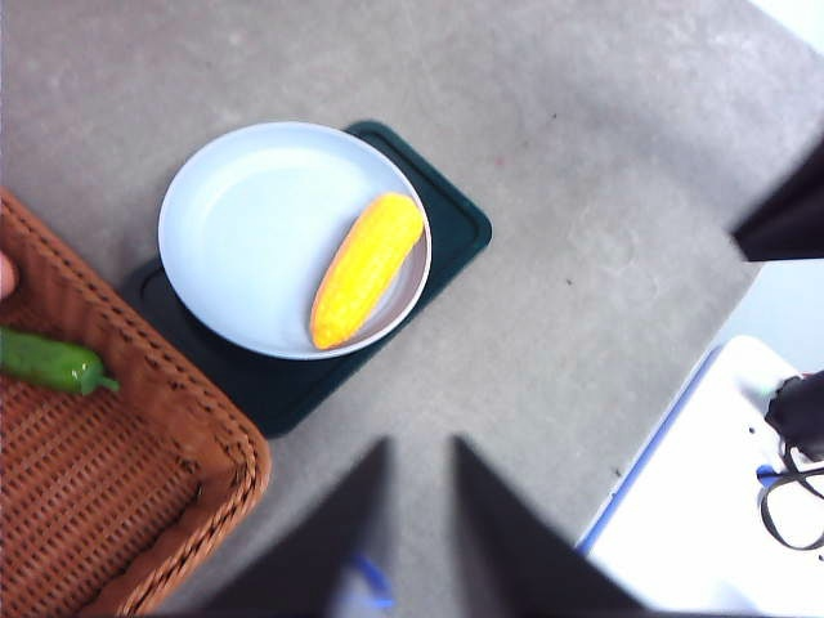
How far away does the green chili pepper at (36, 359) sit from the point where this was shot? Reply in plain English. Approximately 35.7 cm.
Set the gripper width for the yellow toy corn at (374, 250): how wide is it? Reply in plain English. Approximately 4.8 cm.
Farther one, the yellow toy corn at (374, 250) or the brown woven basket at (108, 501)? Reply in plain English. The farther one is the yellow toy corn.
